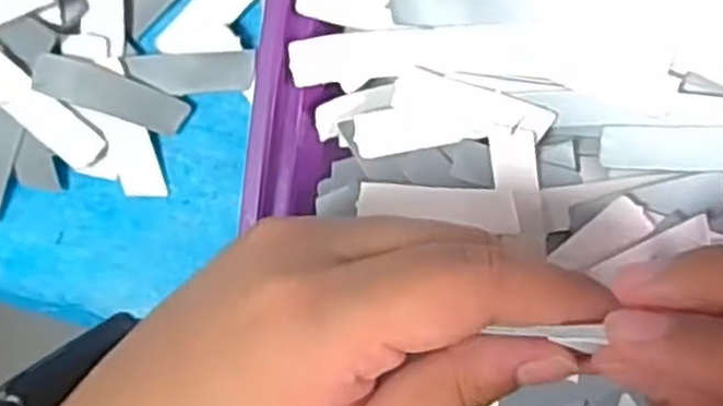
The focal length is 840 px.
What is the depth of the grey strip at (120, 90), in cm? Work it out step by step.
Edge pixels: (34, 65), (184, 125)
Actual size ≈ 5.3 cm
Size in the image = √((184 − 34)² + (125 − 65)²) = 162 px
Depth = focal length × actual size / size in the image = 840 × 5.3 / 162 = 27.5 cm
